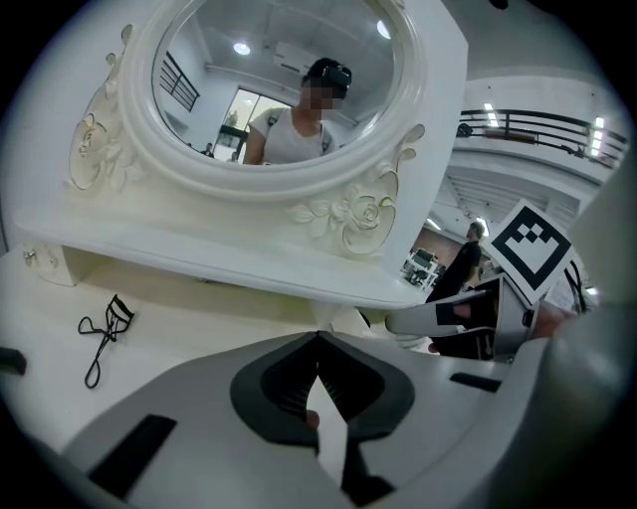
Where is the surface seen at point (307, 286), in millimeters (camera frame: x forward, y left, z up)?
(157, 10, -33)

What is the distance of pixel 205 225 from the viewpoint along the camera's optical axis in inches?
7.59

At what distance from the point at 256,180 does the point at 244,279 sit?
135 millimetres

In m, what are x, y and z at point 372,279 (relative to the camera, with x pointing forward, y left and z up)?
(0.257, -0.100, -0.043)

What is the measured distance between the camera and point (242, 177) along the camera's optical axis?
0.176 meters

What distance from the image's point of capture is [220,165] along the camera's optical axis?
0.532 ft

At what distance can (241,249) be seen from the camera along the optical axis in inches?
7.10

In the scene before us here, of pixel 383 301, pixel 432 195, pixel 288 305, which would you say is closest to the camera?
pixel 383 301

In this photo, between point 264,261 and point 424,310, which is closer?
point 424,310

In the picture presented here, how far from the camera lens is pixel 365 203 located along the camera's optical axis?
0.820 ft

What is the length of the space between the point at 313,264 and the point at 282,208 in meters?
0.100

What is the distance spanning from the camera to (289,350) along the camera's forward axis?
7.8 cm

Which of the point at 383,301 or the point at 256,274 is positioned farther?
the point at 383,301

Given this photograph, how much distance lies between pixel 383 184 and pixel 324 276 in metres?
0.208

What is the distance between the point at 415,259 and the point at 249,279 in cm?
469.1

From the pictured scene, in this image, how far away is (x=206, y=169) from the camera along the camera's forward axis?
0.509ft

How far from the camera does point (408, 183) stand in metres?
0.296

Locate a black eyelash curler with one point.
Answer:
[107, 334]
